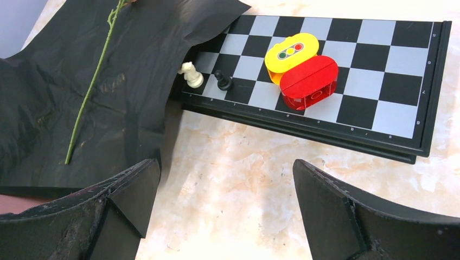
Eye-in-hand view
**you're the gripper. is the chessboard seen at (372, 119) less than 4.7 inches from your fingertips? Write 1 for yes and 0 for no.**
0

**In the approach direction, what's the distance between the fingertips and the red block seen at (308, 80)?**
5 inches

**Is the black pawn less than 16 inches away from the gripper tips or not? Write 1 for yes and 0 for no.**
1

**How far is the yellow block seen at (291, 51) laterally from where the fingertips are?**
right 3 inches

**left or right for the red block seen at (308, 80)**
right

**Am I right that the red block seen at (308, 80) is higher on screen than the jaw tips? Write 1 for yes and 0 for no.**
1

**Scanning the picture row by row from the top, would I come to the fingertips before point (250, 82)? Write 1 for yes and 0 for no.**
0

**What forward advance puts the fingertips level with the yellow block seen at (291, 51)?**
6 inches

